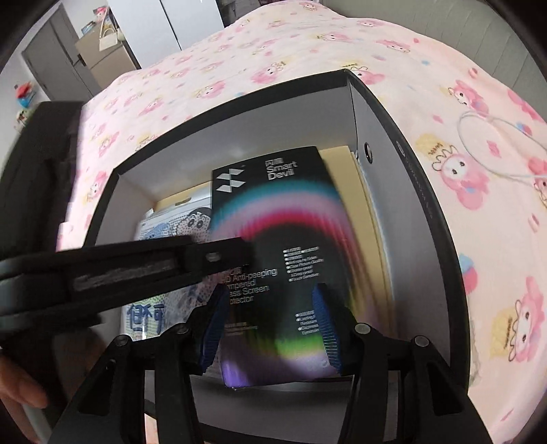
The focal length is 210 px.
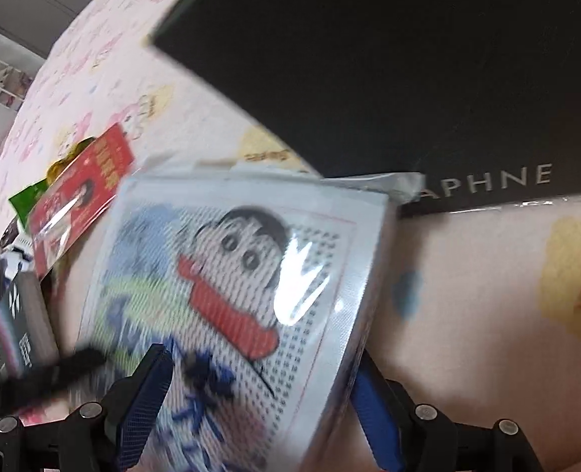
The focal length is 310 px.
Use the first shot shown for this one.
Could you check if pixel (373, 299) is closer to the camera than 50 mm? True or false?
False.
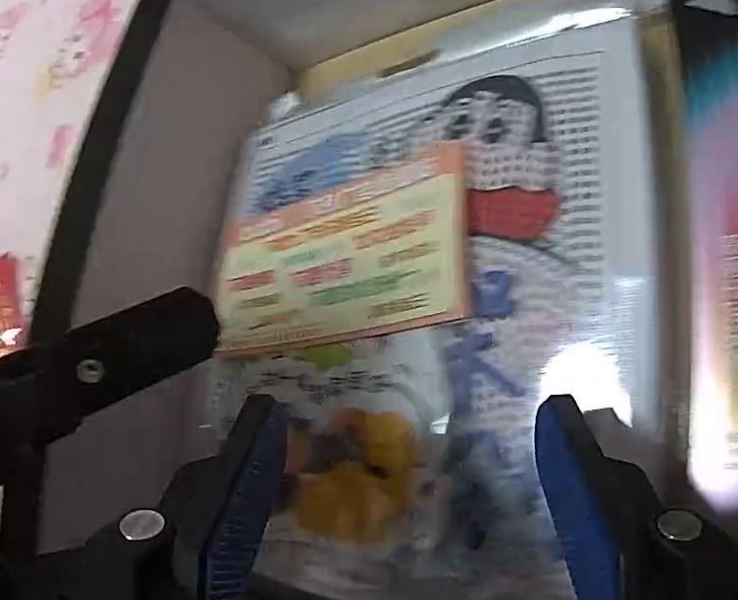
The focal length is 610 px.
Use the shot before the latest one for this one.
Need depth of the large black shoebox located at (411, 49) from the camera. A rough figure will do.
54 mm.
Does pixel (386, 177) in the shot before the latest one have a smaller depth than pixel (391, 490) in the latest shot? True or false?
True.
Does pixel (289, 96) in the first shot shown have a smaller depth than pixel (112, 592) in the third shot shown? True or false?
False.
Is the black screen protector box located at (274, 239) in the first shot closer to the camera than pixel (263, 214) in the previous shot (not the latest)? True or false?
False.
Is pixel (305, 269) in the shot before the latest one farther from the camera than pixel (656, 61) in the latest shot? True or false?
False.
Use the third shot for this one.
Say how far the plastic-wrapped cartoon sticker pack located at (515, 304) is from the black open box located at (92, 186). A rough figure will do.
151 mm.
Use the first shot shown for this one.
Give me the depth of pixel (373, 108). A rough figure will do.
113 mm.
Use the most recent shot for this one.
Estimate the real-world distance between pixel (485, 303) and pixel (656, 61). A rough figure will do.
83 mm.
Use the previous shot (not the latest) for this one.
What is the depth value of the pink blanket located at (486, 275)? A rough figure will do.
104 mm.
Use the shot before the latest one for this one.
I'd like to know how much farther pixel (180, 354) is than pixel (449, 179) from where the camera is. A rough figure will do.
26 mm.
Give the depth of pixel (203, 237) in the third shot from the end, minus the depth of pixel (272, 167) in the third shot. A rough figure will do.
-46 mm.
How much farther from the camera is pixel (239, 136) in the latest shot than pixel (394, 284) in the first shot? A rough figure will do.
120 mm.
